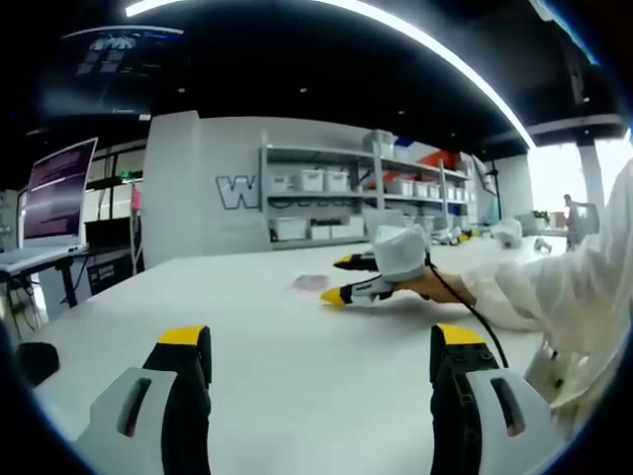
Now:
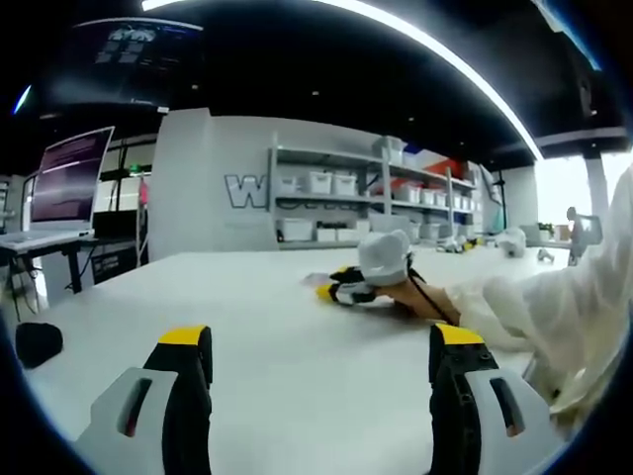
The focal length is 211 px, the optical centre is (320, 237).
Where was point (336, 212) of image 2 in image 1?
[330, 208]
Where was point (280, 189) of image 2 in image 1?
[272, 188]
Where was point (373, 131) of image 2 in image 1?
[363, 125]
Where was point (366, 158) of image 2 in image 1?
[357, 153]
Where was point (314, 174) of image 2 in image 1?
[305, 172]
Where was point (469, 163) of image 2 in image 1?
[461, 154]
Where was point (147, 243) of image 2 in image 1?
[142, 250]
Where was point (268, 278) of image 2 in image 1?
[261, 281]
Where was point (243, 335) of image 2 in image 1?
[235, 345]
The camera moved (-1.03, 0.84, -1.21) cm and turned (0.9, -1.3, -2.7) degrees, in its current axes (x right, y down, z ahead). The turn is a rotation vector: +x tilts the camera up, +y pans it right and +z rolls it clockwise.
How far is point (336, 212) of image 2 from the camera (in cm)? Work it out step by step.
Match in image 1: (330, 208)
Lens distortion: small
Corrected for the turn = (330, 208) rotated by (-0.9, 1.3, 2.7) degrees = (336, 212)
Parallax in x = 336 - 336 = 0 px, too small to triangulate
Depth: about 320.0 cm
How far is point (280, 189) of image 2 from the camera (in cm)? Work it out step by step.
Match in image 1: (272, 188)
Lens distortion: small
Corrected for the turn = (272, 188) rotated by (-0.9, 1.3, 2.7) degrees = (279, 190)
Parallax in x = 279 - 280 = -1 px, too small to triangulate
Depth: about 242.8 cm
